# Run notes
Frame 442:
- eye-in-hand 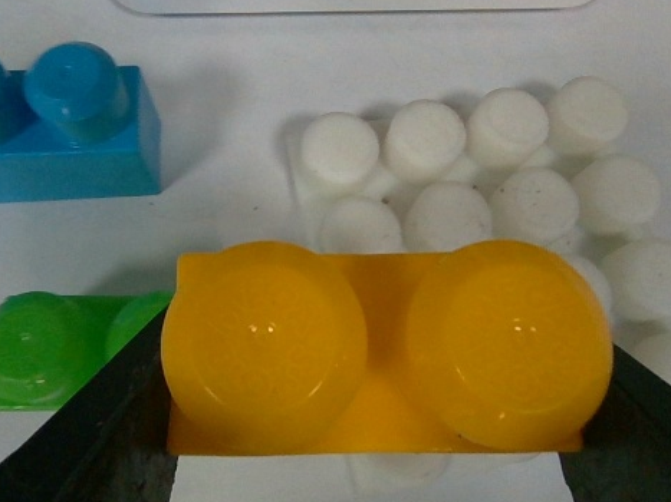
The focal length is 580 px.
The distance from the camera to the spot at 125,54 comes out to 9.0 inches.
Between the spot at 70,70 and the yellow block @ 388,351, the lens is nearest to the yellow block @ 388,351.
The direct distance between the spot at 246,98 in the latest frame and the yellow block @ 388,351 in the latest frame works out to 6.6 inches.
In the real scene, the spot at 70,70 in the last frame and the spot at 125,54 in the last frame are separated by 3.1 inches, point to point.
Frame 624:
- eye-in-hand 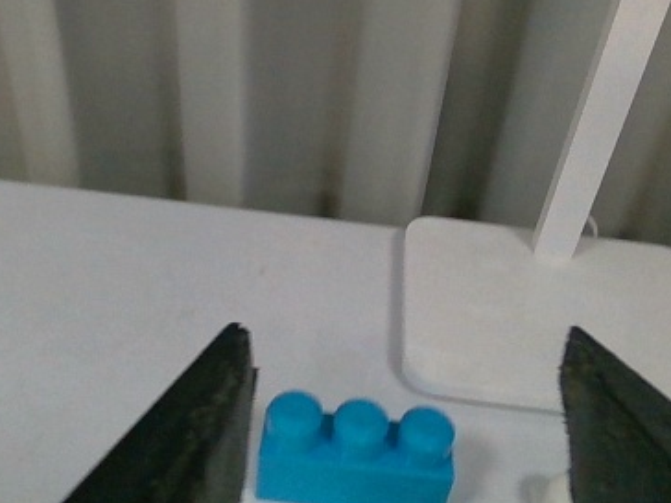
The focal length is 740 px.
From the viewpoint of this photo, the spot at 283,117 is 24.3 inches away.
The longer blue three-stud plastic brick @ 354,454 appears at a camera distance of 14.0 inches.
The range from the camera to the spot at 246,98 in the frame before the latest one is 9.0 inches.
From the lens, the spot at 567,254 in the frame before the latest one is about 7.8 inches away.
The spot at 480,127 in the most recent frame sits 24.7 inches from the camera.
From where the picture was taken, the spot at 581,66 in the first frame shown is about 10.0 inches away.
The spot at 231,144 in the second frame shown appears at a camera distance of 23.9 inches.
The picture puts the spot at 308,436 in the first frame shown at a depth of 2.9 inches.
